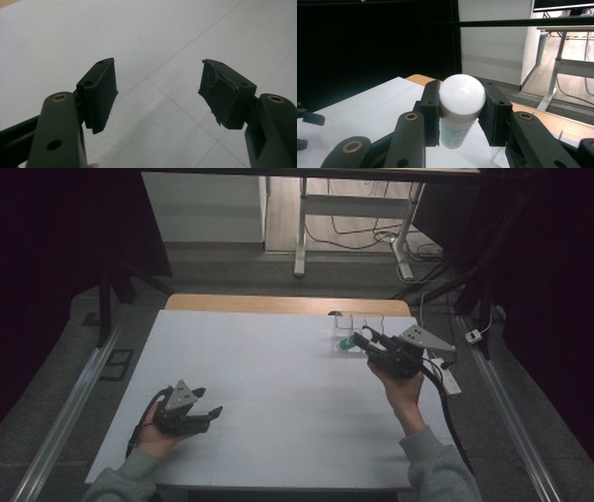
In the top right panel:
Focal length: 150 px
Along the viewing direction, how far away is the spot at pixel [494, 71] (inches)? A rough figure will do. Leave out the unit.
68
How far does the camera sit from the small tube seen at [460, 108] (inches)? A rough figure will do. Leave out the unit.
3
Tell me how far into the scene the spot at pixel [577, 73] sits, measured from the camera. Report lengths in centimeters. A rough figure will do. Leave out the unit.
127
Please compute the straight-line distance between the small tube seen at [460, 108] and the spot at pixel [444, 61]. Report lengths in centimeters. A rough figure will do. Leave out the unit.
143
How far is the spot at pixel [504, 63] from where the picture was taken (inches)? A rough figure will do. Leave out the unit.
63
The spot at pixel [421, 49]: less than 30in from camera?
Nope
